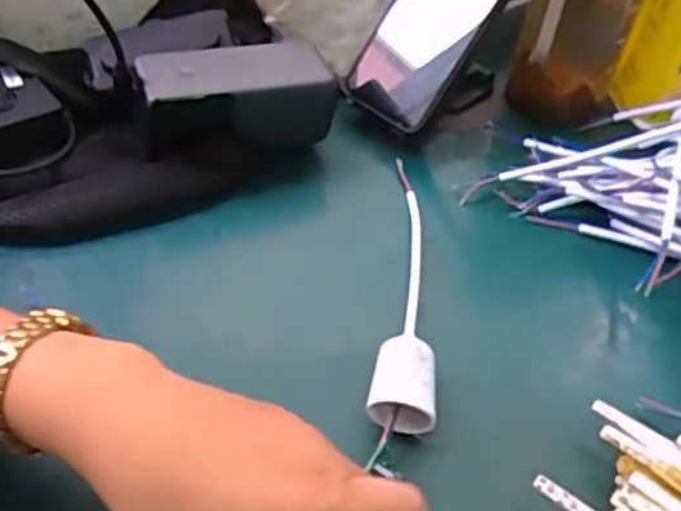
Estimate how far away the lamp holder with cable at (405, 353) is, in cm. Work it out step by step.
Opposite edges: (401, 160), (401, 434)
Physical size ~ 15.6 cm
Size in pixels = 434 - 160 = 274 px
Focal length ~ 770 px
Depth = focal length * physical size / size in pixels = 770 * 15.6 / 274 = 43.8 cm
